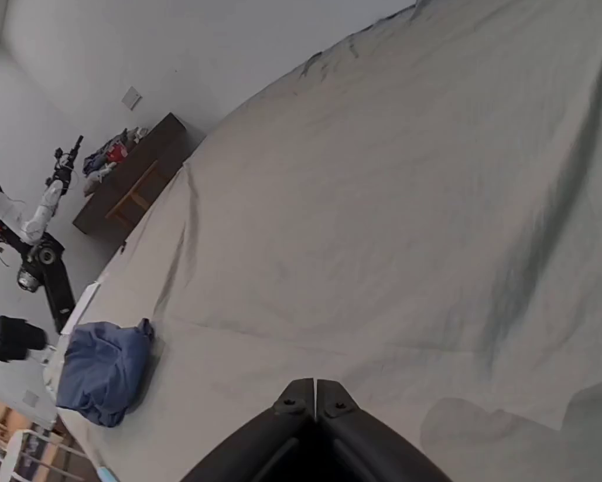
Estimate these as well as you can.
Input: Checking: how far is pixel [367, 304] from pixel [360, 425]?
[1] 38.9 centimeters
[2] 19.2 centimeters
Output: [2]
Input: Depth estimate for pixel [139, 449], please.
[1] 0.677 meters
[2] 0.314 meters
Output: [2]
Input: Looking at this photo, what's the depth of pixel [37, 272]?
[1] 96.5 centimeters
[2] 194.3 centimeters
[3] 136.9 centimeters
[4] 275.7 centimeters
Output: [3]
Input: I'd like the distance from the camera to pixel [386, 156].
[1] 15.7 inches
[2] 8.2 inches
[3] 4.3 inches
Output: [1]
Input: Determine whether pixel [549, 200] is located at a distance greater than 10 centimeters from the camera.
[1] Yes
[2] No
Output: [1]
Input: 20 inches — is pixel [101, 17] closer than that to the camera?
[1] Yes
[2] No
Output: [2]
